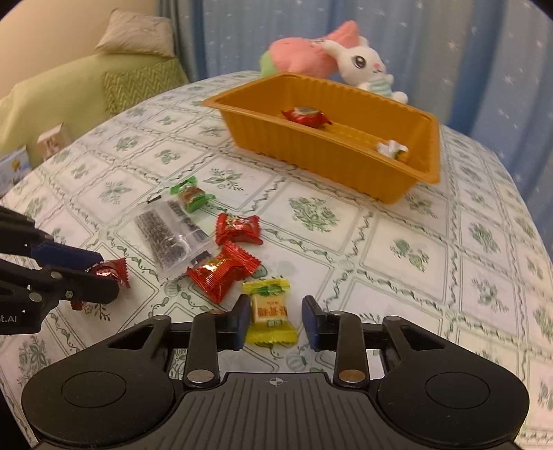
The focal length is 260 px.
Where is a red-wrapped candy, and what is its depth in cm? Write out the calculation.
Pixel: (237, 228)
Endpoints: (216, 228), (259, 228)
Span in pixels = 259 - 216 = 43 px
Real span: about 3.6 cm
Depth = focal length * real span / span in pixels = 260 * 3.6 / 43 = 21.8 cm
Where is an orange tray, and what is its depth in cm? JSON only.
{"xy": [340, 152], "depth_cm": 23.4}
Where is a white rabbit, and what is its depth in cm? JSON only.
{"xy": [362, 68], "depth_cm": 39.9}
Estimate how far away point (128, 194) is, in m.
0.248
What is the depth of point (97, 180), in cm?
26.5
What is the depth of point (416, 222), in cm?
24.5
